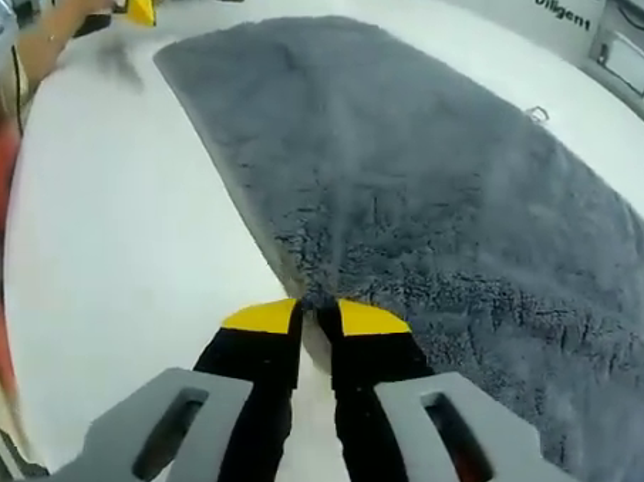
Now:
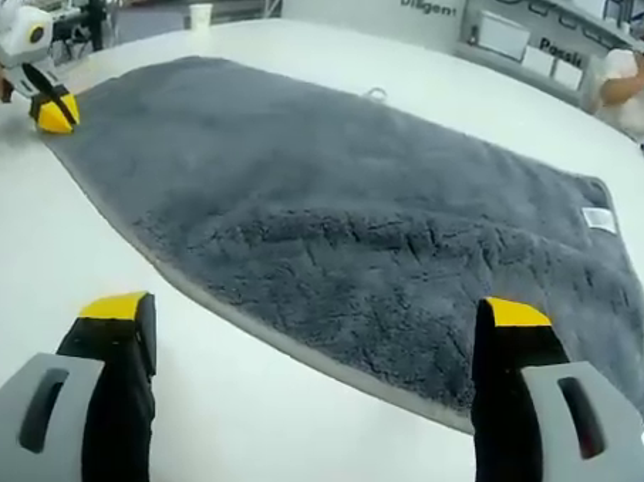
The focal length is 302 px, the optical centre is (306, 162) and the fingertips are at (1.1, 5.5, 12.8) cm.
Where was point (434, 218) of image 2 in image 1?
[591, 310]
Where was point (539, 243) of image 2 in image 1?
out of view
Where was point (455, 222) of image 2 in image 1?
[605, 318]
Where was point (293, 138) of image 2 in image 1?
[462, 156]
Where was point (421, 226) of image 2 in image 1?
[581, 320]
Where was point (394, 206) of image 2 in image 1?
[559, 286]
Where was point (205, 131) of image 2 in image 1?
[361, 119]
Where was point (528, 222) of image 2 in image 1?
out of view
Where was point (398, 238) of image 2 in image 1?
[557, 329]
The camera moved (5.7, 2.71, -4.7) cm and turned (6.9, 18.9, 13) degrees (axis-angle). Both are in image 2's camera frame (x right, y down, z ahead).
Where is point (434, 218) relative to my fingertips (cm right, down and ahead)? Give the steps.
Match in image 1: (591, 310)
Lens distortion: too large to triangulate
Estimated depth ≈ 18.9 cm
Right of the camera ≈ 8.7 cm
Down from the camera ≈ 3.7 cm
Offset = (right, down, depth) − fingertips = (8.7, 3.7, 18.9) − (1.1, 5.5, 12.8) = (7.6, -1.8, 6.1) cm
Is that point where the fingertips would close? no
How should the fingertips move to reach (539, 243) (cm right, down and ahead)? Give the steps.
Match in image 1: out of view, so can't triangulate
Estimated depth ≈ 17.0 cm
Right of the camera ≈ 17.5 cm
Down from the camera ≈ 6.1 cm
Offset = (right, down, depth) − fingertips = (17.5, 6.1, 17.0) − (1.1, 5.5, 12.8) = (16.4, 0.6, 4.2) cm
Is that point where the fingertips would close? no
